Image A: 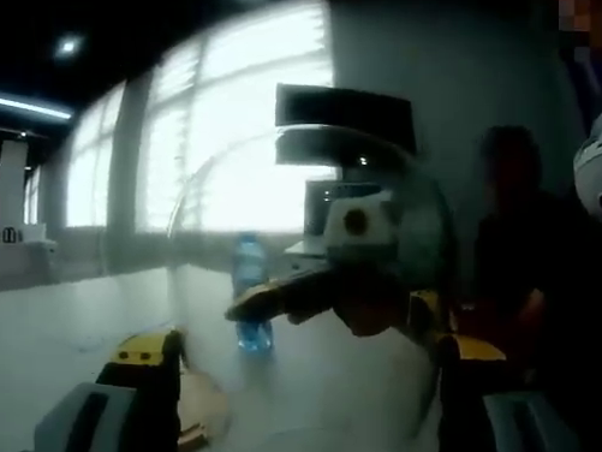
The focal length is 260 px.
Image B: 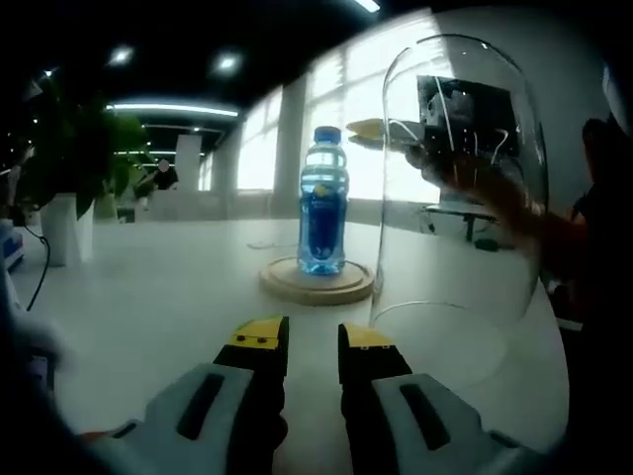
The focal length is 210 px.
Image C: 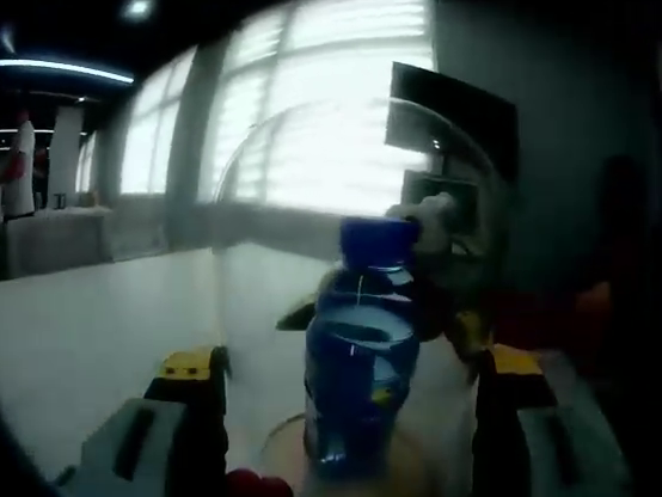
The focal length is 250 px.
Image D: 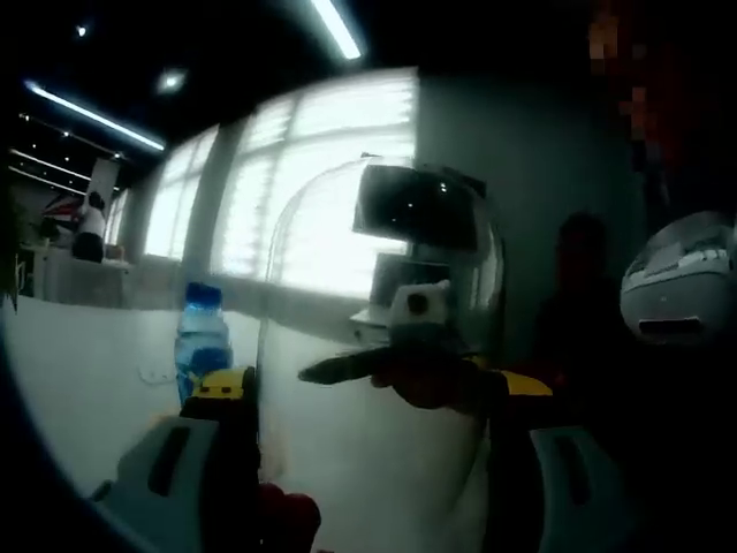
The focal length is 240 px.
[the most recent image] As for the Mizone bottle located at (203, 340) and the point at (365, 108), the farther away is the point at (365, 108).
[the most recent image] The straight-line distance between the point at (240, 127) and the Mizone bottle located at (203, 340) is 2872 millimetres.
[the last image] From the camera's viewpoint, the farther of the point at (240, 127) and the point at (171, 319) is the point at (240, 127).
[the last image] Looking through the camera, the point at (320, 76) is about 1853 millimetres away.
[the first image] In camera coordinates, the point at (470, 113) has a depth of 1022 millimetres.
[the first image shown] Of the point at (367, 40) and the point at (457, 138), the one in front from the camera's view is the point at (457, 138).
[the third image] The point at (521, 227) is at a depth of 940 millimetres.
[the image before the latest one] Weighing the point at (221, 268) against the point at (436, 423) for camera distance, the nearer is the point at (436, 423).
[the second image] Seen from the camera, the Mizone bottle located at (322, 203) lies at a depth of 271 millimetres.
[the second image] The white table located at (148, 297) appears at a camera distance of 181 millimetres.
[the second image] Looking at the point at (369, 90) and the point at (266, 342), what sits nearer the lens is the point at (266, 342).
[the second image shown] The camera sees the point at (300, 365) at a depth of 131 millimetres.
